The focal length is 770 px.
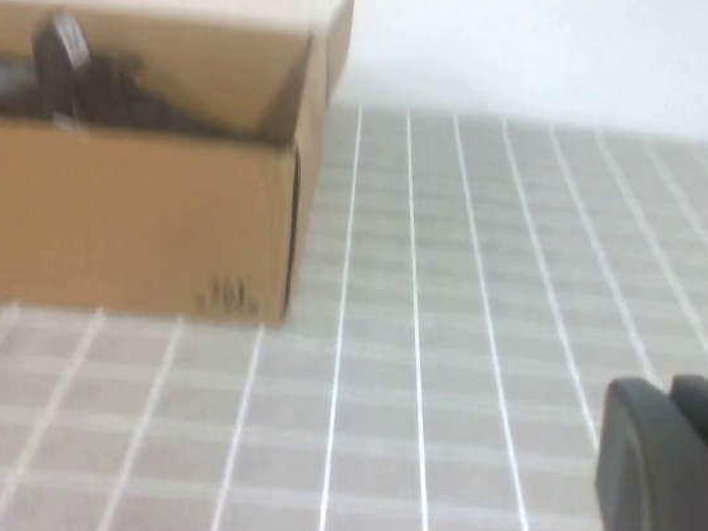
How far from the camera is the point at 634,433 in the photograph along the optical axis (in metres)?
0.100

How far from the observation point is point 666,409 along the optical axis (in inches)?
3.90

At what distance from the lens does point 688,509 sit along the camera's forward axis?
0.071 m

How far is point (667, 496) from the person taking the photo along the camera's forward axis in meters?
0.075

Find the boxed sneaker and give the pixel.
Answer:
(81, 79)

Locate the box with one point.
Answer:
[132, 228]
